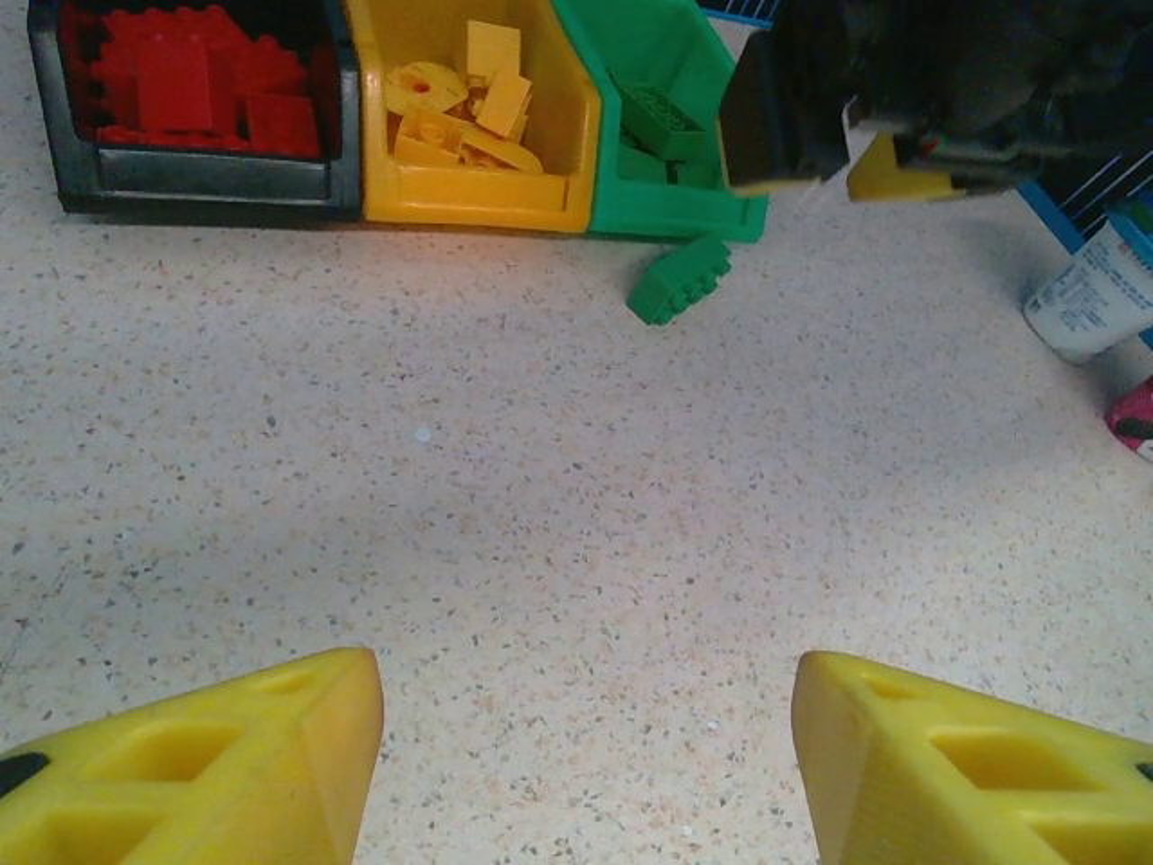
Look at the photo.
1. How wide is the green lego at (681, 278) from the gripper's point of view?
3.2 centimetres
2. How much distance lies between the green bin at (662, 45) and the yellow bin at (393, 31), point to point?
18.4 centimetres
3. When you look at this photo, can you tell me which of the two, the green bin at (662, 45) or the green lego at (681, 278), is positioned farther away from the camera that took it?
The green bin
